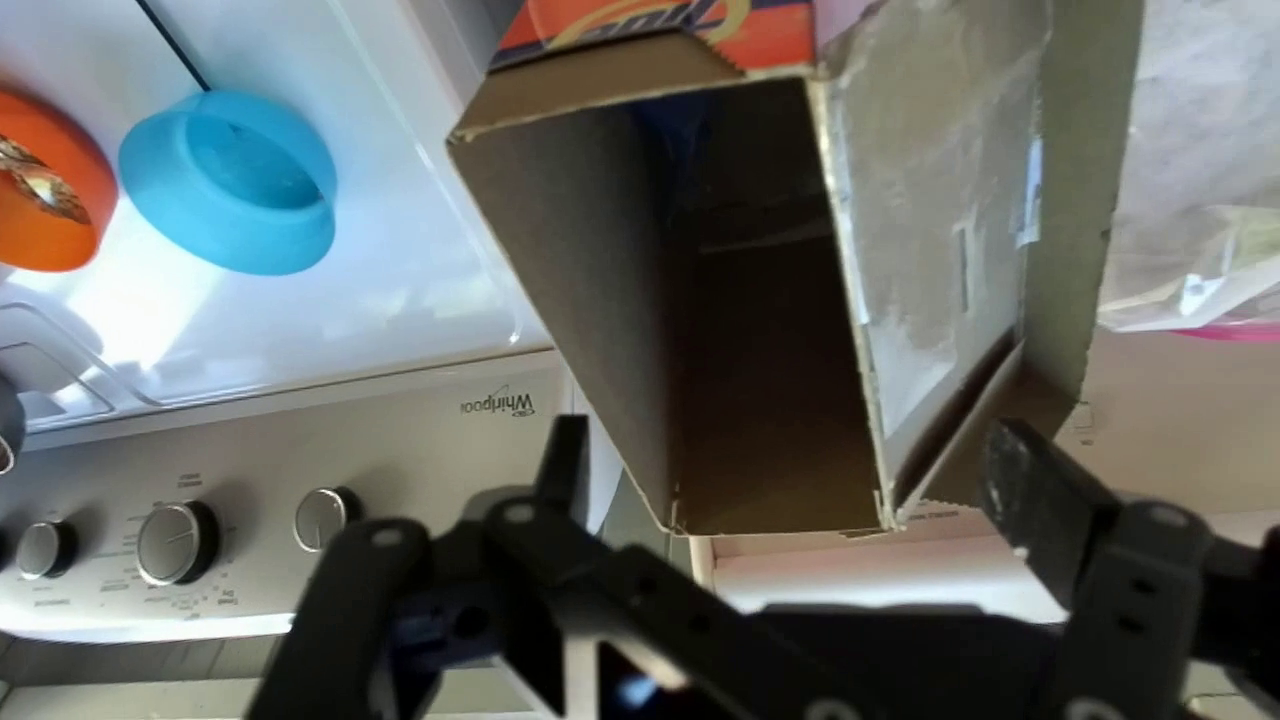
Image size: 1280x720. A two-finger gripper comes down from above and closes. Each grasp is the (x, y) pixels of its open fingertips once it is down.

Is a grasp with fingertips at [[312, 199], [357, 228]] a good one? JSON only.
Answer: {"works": true}

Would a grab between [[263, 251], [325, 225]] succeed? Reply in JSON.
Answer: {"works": false, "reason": "finger_hits_object"}

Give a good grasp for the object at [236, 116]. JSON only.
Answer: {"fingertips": [[201, 79], [204, 125]]}

